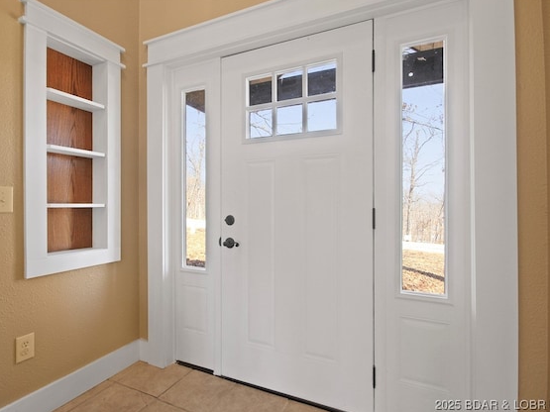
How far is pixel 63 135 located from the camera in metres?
1.65

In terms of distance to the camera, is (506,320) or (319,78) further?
(319,78)

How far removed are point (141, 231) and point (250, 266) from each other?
2.84ft

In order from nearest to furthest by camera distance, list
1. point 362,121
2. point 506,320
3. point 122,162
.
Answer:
point 506,320 → point 362,121 → point 122,162

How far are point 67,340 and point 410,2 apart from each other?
98.3 inches

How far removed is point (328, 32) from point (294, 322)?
161 centimetres

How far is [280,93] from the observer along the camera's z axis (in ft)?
5.61

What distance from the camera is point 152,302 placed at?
197 cm

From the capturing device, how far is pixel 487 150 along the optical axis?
1.26m

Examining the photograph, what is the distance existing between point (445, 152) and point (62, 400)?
2.37 m

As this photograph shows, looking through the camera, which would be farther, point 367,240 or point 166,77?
point 166,77

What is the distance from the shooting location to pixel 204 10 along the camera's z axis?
71.3 inches

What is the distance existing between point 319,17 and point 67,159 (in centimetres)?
163

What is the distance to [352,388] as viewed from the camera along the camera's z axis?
1544mm

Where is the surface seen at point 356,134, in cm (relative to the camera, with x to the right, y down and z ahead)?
(41, -37, 152)

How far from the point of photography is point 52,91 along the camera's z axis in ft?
4.87

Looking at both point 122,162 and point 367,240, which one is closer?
point 367,240

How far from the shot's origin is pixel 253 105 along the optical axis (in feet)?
5.81

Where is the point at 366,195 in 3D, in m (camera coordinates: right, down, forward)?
(0.46, -0.05, 1.51)

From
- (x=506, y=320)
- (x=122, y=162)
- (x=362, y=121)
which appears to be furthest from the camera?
(x=122, y=162)

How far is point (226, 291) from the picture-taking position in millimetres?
1834

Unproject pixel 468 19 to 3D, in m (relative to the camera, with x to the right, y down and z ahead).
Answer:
(0.85, -0.83, 1.34)

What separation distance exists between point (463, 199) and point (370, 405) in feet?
3.66
